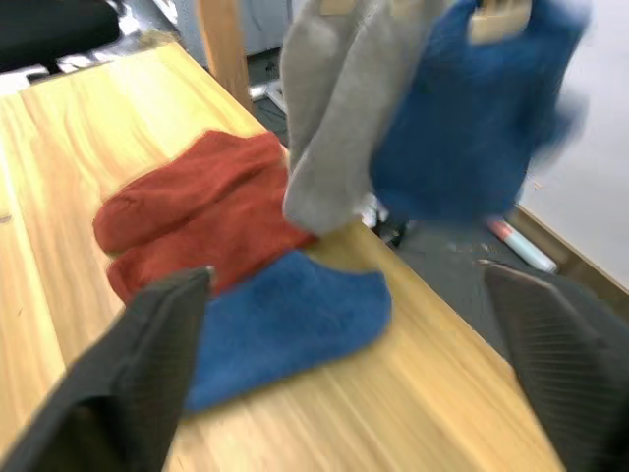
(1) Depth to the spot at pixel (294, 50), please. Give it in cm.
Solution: about 21 centimeters
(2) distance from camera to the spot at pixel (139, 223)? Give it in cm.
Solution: about 31 centimeters
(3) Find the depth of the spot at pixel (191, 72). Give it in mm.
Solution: about 515 millimeters
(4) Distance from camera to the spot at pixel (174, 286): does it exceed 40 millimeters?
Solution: yes
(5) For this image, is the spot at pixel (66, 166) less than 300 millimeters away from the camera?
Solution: no
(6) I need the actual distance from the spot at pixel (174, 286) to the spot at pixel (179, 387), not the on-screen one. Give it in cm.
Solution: about 2 centimeters
